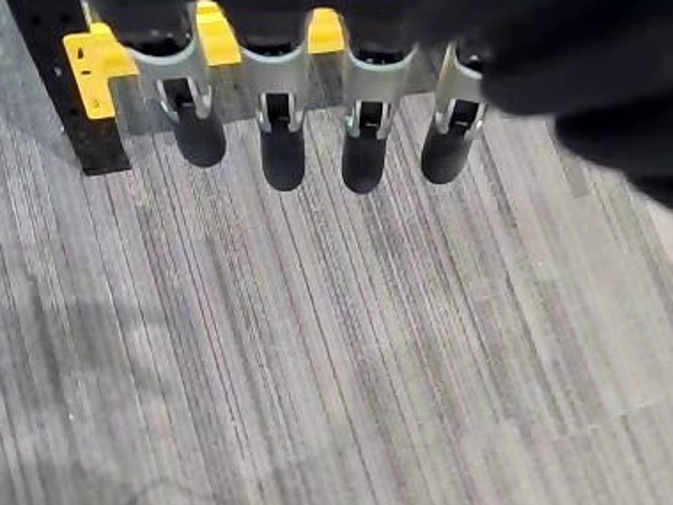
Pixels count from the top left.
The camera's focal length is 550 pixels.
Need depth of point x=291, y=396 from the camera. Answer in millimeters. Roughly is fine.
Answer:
597
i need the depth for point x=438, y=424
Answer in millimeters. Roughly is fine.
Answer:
620
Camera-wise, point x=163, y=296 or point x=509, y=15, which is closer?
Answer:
point x=509, y=15
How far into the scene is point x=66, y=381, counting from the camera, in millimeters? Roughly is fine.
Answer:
557
